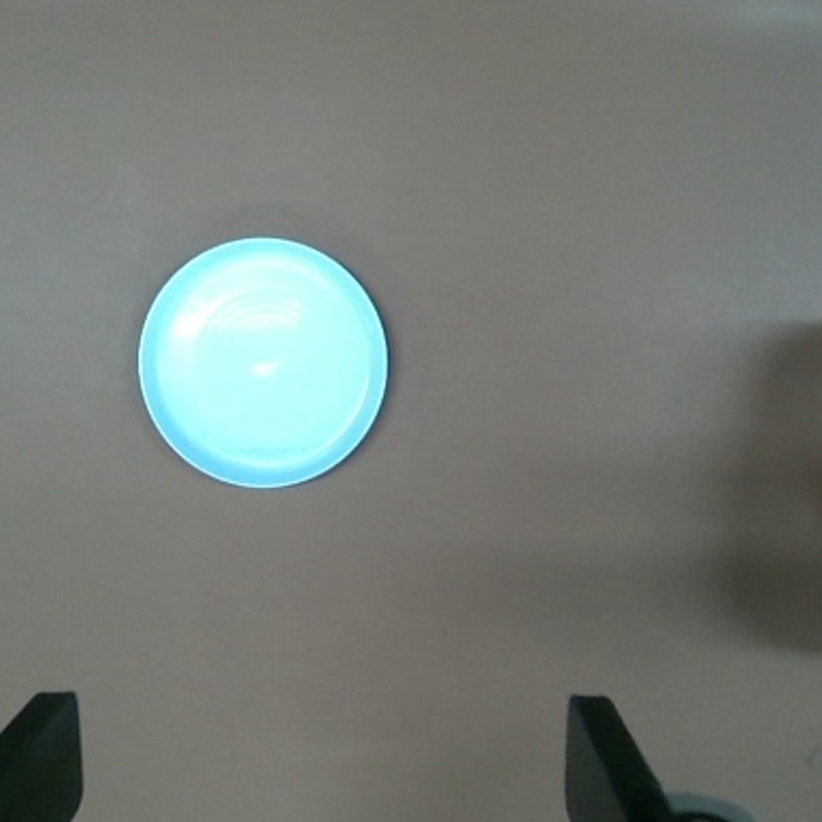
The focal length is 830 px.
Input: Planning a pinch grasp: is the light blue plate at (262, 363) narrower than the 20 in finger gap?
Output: Yes
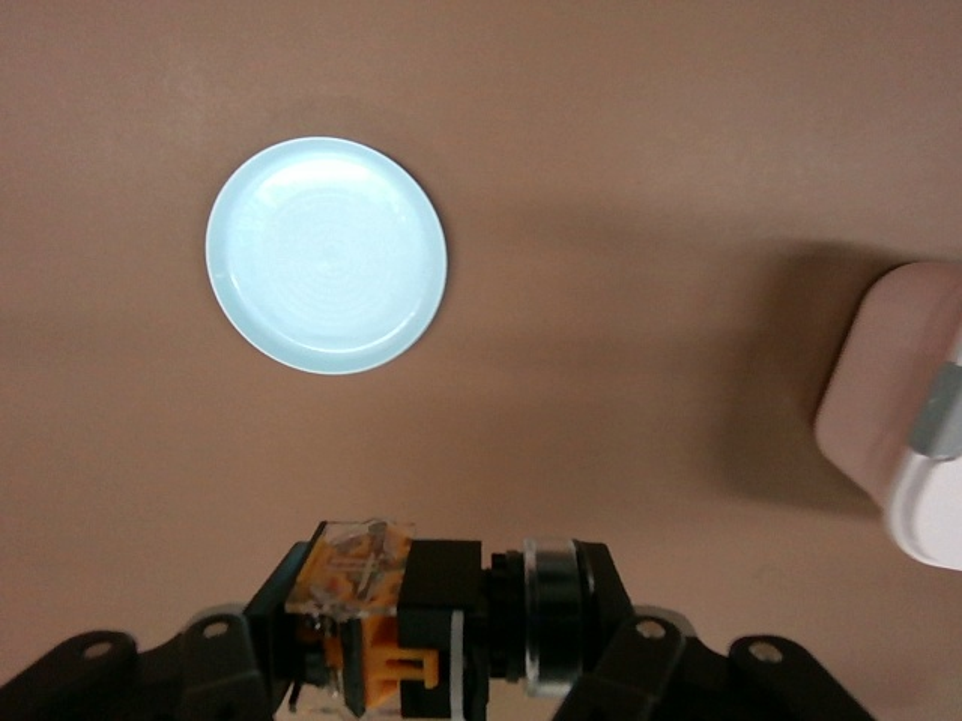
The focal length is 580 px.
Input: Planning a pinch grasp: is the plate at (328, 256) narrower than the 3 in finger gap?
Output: No
